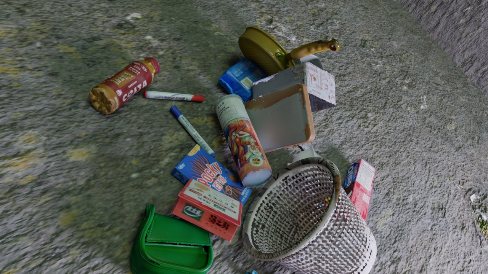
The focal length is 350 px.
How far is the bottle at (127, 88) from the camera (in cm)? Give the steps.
Edges: (92, 106), (159, 64)
True size ≈ 16.3 cm
Size in pixels = √((159 - 92)² + (106 - 64)²) = 79 px
Distance from the camera = focal length × true size / size in pixels = 350 × 16.3 / 79 = 72.2 cm
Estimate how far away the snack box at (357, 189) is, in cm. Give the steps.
Edges: (371, 165), (361, 216)
True size ≈ 13.9 cm
Size in pixels = √((371 - 361)² + (216 - 165)²) = 52 px
Distance from the camera = focal length × true size / size in pixels = 350 × 13.9 / 52 = 93.6 cm
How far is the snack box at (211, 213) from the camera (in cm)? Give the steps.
Edges: (178, 194), (240, 224)
True size ≈ 12.1 cm
Size in pixels = √((240 - 178)² + (224 - 194)²) = 69 px
Distance from the camera = focal length × true size / size in pixels = 350 × 12.1 / 69 = 61.4 cm
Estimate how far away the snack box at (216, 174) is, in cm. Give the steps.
Edges: (184, 157), (243, 205)
True size ≈ 15.6 cm
Size in pixels = √((243 - 184)² + (205 - 157)²) = 76 px
Distance from the camera = focal length × true size / size in pixels = 350 × 15.6 / 76 = 71.8 cm
